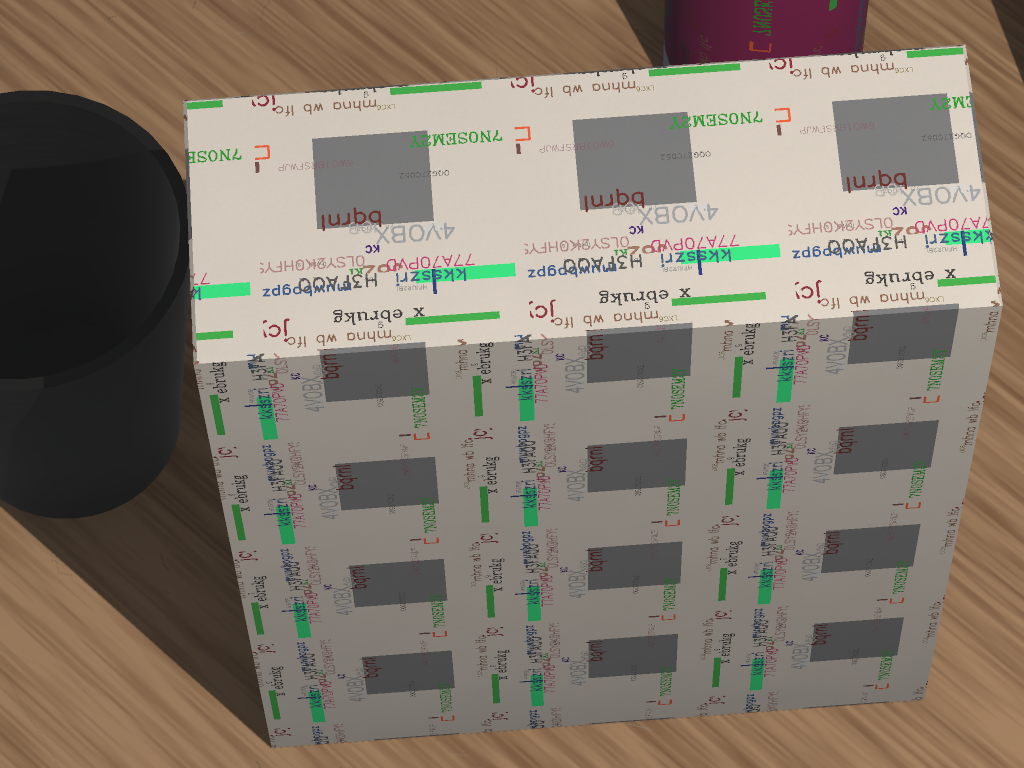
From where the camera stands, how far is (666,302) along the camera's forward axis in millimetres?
785

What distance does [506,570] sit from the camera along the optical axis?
0.883 meters

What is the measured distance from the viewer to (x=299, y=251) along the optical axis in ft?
2.597

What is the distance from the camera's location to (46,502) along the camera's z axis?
98.7 cm

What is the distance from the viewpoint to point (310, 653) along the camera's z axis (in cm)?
91.8

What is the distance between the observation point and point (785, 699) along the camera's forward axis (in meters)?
0.966

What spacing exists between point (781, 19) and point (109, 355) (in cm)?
19.5

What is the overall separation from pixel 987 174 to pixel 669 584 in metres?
0.195

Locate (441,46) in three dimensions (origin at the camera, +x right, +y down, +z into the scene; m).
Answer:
(-0.019, -0.090, 1.059)

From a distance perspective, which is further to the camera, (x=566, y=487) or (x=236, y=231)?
(x=566, y=487)

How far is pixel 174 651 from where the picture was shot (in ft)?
3.224

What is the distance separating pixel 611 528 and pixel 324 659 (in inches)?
3.60

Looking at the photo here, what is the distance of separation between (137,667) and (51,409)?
8.9cm

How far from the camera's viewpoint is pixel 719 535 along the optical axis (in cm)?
87.5

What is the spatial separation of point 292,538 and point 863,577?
13.5 cm

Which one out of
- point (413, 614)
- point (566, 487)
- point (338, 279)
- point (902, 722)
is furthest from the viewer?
point (902, 722)

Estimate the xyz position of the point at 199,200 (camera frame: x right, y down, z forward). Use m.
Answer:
(-0.063, -0.037, 0.797)

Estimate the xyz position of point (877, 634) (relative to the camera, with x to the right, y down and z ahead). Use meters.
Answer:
(0.086, 0.059, 0.932)

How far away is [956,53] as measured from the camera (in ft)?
2.654

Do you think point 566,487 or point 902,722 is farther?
point 902,722

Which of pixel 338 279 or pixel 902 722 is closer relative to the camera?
pixel 338 279

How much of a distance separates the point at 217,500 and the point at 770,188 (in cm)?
25.0

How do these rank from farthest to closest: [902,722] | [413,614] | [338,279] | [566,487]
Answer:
[902,722] → [413,614] → [566,487] → [338,279]
